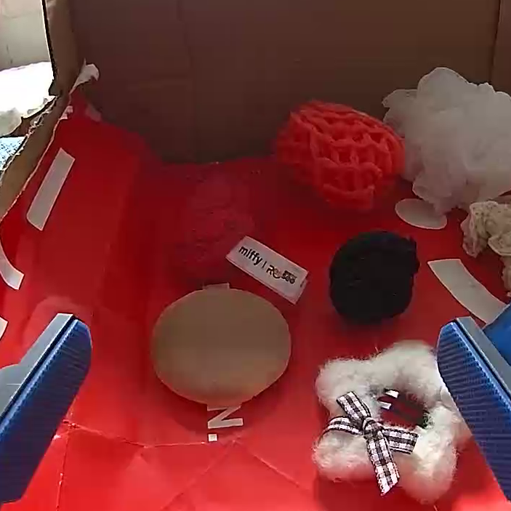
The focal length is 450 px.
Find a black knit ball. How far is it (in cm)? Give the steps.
Location: (373, 275)
Endpoints: (328, 276), (415, 280)
Span in pixels = sqrt((415 - 328)**2 + (280 - 276)**2) = 87 px
Actual span ~ 3.5 cm
Depth = focal length * actual span / span in pixels = 450 * 3.5 / 87 = 18.1 cm
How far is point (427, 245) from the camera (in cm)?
22.0
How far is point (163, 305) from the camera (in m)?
0.187
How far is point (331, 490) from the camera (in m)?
0.119
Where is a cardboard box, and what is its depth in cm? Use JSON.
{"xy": [310, 38], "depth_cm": 25.7}
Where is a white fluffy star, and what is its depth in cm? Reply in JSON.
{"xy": [386, 412], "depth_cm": 13.0}
